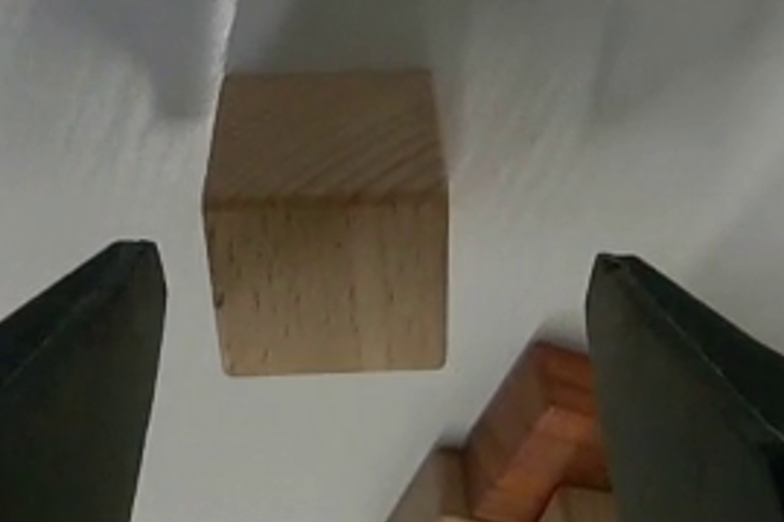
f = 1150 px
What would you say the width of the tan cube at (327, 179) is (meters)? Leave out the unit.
0.029
